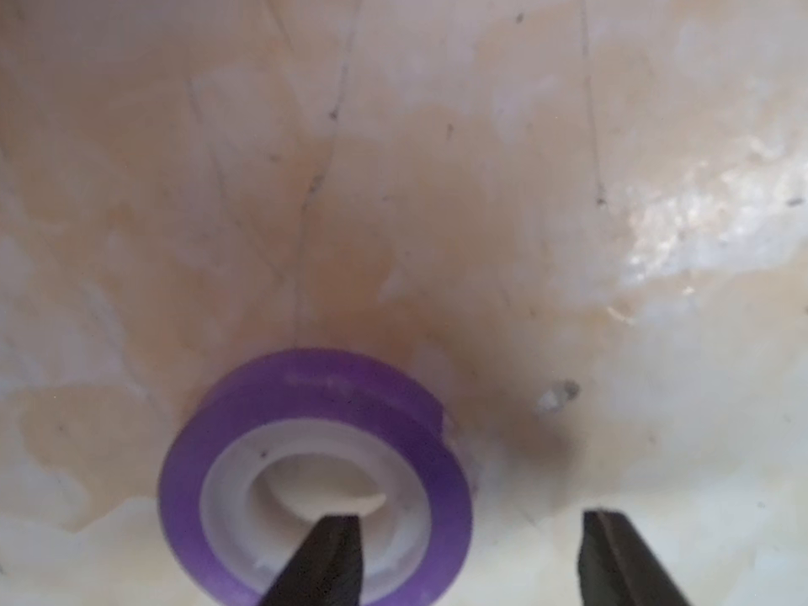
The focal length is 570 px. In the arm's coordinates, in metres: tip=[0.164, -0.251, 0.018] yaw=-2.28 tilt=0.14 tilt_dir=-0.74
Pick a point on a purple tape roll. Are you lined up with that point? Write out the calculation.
Purple tape roll: pixel (304, 391)
Spot straight below the gripper: (464, 518)
Gap right in the picture ≈ -0.026 m
Gap up in the picture ≈ 0.024 m
Picture right, in the arm's axes = (cos(yaw), sin(yaw)) = (cos(-2.28), sin(-2.28)) = (-0.651, -0.759)
Picture up, in the arm's axes = (-sin(yaw), cos(yaw)) = (0.759, -0.651)
Move = gap right × picture right + gap up × picture up = -0.026 × (-0.651, -0.759) + 0.024 × (0.759, -0.651) = (0.035, 0.004) m
Goal = tip + move = (0.164, -0.251) + (0.035, 0.004) = (0.199, -0.247) m
Length of the move = √(0.035² + 0.004²) = 0.035 m
Lined up (within 0.02 m)? 0.035 ≥ 0.02, so no
